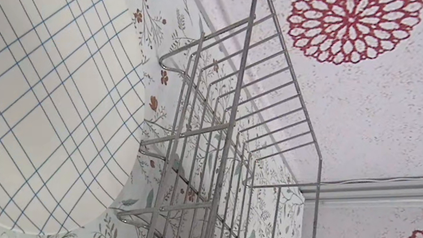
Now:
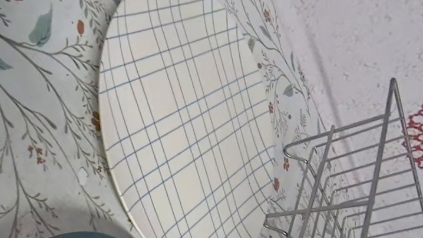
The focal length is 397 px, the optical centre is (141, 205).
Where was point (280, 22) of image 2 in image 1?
out of view
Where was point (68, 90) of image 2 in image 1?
out of view
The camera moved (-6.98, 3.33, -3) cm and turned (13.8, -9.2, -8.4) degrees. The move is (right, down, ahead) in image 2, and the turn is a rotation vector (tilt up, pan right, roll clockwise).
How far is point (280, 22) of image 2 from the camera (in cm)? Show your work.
Same point in image 1: out of view, so can't triangulate
Estimated depth ~ 53.1 cm
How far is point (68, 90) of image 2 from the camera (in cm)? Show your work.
Same point in image 1: out of view, so can't triangulate
Estimated depth ~ 27.3 cm
